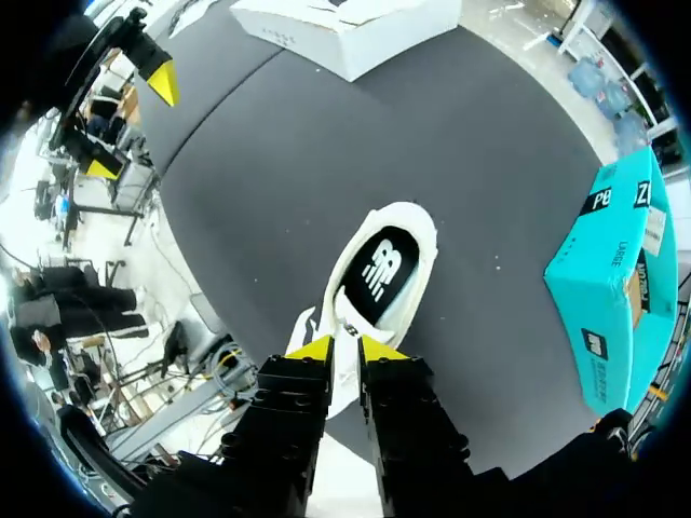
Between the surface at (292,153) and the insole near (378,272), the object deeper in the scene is the surface at (292,153).
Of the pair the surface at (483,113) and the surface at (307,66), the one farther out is the surface at (307,66).
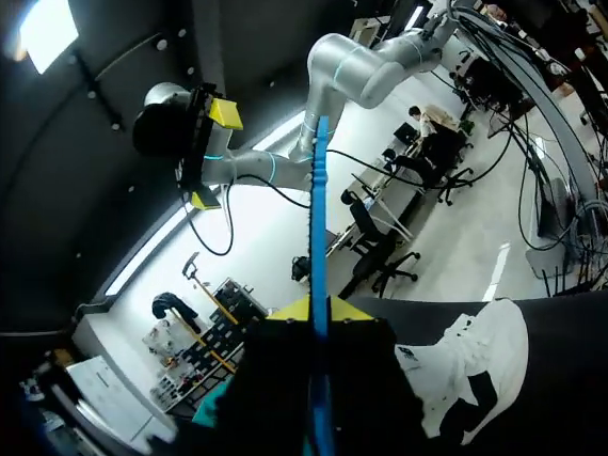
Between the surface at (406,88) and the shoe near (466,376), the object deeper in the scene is the surface at (406,88).
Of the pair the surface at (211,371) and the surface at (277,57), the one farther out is the surface at (277,57).
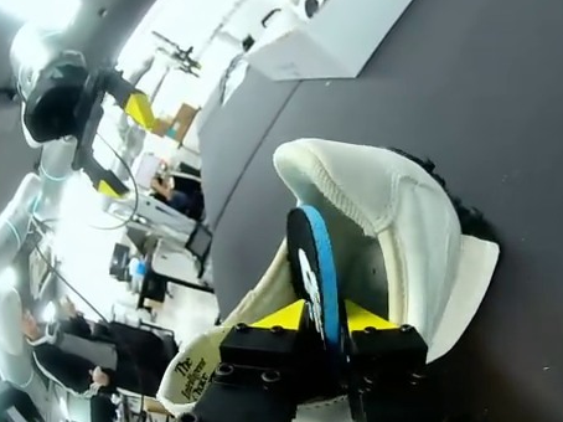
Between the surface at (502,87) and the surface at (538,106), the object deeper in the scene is the surface at (502,87).
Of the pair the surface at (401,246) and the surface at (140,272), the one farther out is the surface at (140,272).
